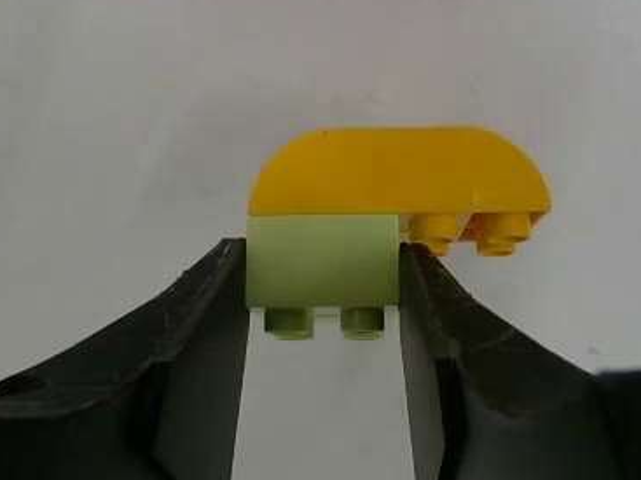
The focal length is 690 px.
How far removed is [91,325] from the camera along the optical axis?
241 mm

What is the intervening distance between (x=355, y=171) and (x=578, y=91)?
9.5cm

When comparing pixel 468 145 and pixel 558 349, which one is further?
pixel 558 349

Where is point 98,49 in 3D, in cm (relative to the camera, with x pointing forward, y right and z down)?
(20.4, -6.7, -5.8)

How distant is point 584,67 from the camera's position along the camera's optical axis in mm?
197

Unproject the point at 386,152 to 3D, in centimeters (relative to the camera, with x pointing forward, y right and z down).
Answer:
(14.5, 1.4, -1.9)

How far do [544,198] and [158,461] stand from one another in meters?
0.096

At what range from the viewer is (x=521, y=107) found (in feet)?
0.666

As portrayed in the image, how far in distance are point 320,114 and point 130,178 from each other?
0.212 feet

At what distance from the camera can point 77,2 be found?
199 mm

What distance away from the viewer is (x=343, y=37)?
199 mm

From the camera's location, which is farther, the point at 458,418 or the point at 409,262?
the point at 409,262

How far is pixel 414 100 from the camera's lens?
0.671ft

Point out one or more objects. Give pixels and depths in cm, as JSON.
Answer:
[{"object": "yellow-green lego", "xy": [322, 259], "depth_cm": 14.2}, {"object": "yellow rounded lego", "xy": [397, 175], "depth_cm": 14.4}]

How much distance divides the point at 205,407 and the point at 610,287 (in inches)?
6.46

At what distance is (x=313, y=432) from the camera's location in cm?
25.2

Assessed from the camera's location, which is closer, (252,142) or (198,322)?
(198,322)

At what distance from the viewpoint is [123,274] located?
23.3 centimetres
